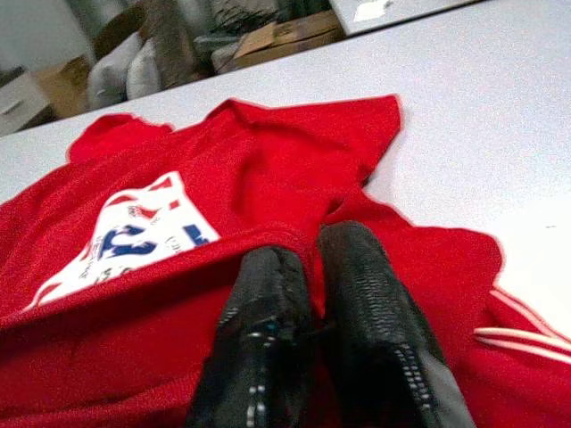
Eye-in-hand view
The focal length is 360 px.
**Question:** distance from camera to the point at column 356, row 99 (metres)? Format: JSON
**Answer:** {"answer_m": 0.433}

**Question:** From the camera, how far is the point at column 189, row 267 (metres)? Format: JSON
**Answer:** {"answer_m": 0.101}

**Question:** The point at column 514, row 308 and the point at column 203, row 263: which one is nearer to the camera? Format: JSON
**Answer:** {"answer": "point at column 203, row 263"}

**Question:** Going by depth from the camera, is the point at column 442, row 169 the nearer one relative to the point at column 406, row 124? Format: JSON
**Answer:** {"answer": true}

**Question:** From where this photo was taken, how far away is the point at column 556, row 152 (metres)? Format: JSON
**Answer:** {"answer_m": 0.278}

